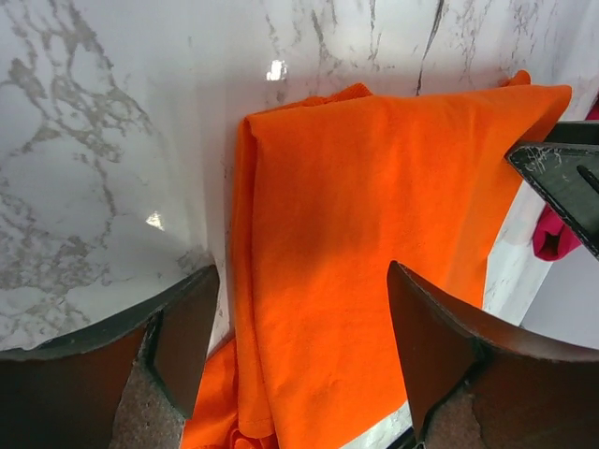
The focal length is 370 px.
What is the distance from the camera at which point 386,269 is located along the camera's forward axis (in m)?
0.172

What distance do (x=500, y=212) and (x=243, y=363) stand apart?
7.61 inches

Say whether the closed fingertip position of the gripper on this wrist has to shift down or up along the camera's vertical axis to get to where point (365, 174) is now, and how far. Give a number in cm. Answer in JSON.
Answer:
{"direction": "up", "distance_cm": 3.8}

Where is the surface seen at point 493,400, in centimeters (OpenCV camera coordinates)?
(3.4, 3.2, 6.6)

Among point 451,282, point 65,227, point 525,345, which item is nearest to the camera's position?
point 525,345

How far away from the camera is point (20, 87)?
87mm

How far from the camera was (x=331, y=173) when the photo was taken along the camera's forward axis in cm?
12.6

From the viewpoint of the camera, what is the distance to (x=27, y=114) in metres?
0.090

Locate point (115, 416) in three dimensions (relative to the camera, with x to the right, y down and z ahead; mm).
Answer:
(-36, 37, 70)

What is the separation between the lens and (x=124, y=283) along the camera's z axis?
0.129 meters

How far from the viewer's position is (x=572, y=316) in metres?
0.685

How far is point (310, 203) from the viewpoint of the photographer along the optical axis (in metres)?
0.127

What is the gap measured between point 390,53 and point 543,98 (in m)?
0.102

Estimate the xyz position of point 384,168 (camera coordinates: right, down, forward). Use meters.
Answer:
(0.030, -0.022, 0.141)

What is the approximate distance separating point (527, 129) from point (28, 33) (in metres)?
0.224

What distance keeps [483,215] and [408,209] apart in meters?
0.097

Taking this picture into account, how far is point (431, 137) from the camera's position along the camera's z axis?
151 millimetres

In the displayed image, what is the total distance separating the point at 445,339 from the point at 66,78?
114 millimetres

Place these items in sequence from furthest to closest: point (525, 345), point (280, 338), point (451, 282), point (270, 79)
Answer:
point (451, 282)
point (280, 338)
point (270, 79)
point (525, 345)

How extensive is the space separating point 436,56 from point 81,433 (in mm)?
197

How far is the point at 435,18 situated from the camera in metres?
0.167

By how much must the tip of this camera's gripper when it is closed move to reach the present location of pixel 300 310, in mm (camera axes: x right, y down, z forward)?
(0, 17, 8)

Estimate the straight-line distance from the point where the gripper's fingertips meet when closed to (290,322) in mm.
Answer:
24

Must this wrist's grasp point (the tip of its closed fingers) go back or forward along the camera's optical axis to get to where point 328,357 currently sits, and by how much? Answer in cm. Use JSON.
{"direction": "forward", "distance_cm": 2.9}

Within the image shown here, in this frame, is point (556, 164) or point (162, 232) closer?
point (162, 232)

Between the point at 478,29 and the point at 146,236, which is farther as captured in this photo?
the point at 478,29
